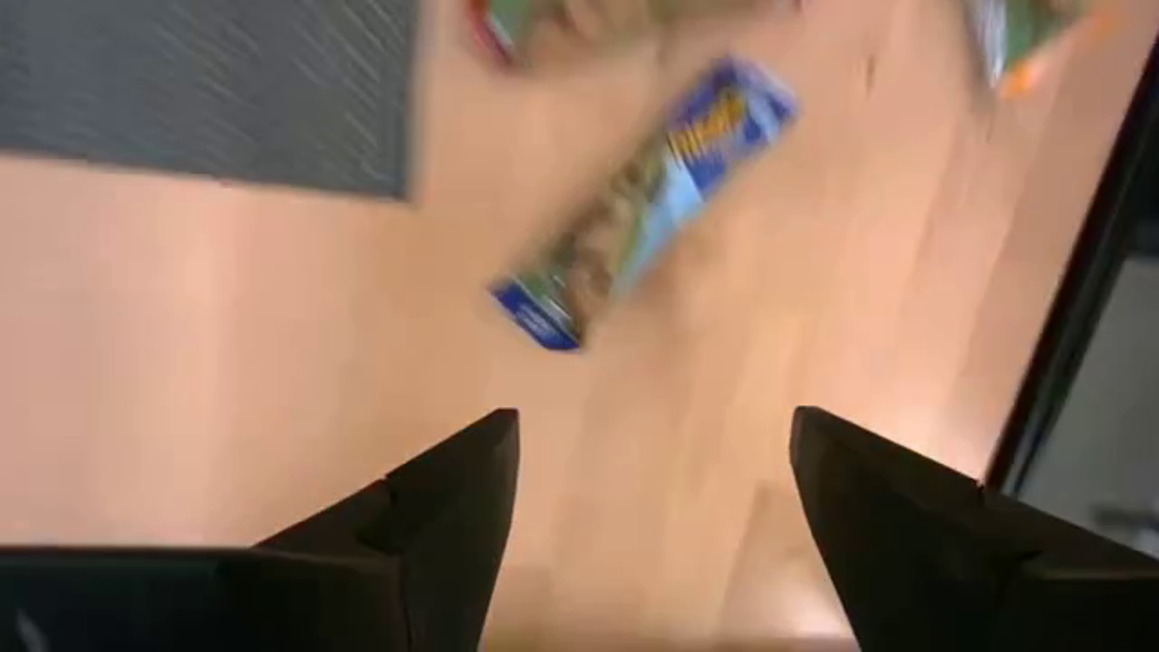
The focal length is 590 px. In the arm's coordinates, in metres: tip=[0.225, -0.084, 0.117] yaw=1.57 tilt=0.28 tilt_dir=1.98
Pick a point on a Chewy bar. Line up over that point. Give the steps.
Chewy bar: at (734, 115)
Where the gripper would land: (531, 309)
Gap right in the picture ≈ 0.076 m
Gap up in the picture ≈ 0.071 m
Picture right, in the arm's axes = (cos(yaw), sin(yaw)) = (cos(1.57), sin(1.57)) = (0.001, 1.000)
Picture up, in the arm's axes = (-sin(yaw), cos(yaw)) = (-1.000, 0.001)
Move = gap right × picture right + gap up × picture up = 0.076 × (0.001, 1.000) + 0.071 × (-1.000, 0.001) = (-0.071, 0.076) m
Goal = tip + move = (0.225, -0.084) + (-0.071, 0.076) = (0.154, -0.008) m
Distance to move = √((-0.071)² + 0.076²) = 0.104 m
Lined up to begin with (within 0.02 m)? 0.104 ≥ 0.02, so no
